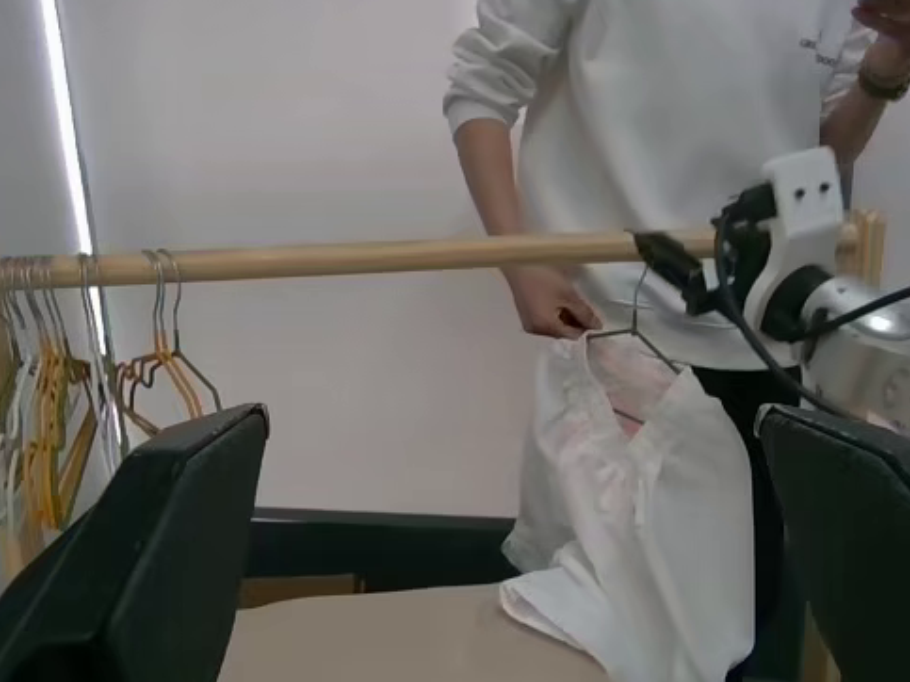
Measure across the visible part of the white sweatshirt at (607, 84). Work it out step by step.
Physical span ~ 47.1 cm
Edge pixels: (451, 84), (848, 84)
Span in the image = 848 - 451 = 397 px
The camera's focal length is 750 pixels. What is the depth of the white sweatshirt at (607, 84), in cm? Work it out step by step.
Depth = focal length * physical span / span in the image = 750 * 47.1 / 397 = 89.0 cm
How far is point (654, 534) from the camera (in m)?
0.606
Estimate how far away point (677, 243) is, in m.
0.587
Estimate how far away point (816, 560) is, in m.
0.092
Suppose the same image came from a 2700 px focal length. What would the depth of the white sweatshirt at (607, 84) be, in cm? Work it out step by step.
Depth = focal length * physical span / span in the image = 2700 * 47.1 / 397 = 320.3 cm
